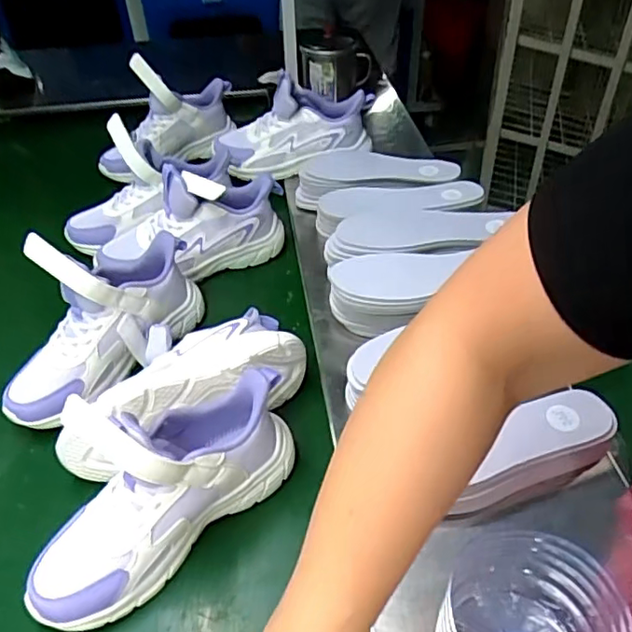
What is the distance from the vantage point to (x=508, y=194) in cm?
170.4

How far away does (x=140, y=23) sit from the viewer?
6.101 ft

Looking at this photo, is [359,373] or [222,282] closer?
[359,373]

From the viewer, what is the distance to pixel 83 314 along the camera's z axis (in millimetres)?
577

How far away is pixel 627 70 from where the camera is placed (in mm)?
1332

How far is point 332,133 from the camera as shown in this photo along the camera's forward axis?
2.731ft

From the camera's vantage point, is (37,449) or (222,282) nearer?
(37,449)

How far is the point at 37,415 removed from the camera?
0.563 meters

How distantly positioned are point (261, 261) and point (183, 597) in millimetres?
415

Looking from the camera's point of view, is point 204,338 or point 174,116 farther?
point 174,116

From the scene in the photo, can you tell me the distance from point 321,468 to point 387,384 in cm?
29.4

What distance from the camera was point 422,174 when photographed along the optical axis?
30.60 inches

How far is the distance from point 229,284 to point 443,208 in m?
0.278

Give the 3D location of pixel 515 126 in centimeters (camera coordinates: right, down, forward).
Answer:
(54.0, -51.5, 159.0)

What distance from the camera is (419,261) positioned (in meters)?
0.626

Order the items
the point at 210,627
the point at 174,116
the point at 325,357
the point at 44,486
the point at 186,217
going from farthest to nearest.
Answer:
the point at 174,116 > the point at 186,217 > the point at 325,357 > the point at 44,486 > the point at 210,627

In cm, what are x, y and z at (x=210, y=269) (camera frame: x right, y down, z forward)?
(-13.2, -5.8, 73.2)

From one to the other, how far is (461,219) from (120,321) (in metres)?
0.401

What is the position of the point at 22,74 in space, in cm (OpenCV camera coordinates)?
(-55.6, -45.8, 111.0)

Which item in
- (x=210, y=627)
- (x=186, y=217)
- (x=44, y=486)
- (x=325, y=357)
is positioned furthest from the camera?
(x=186, y=217)

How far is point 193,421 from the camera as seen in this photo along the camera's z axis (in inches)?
19.30

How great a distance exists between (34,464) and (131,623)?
0.183 metres

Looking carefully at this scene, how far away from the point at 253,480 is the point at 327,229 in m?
0.346
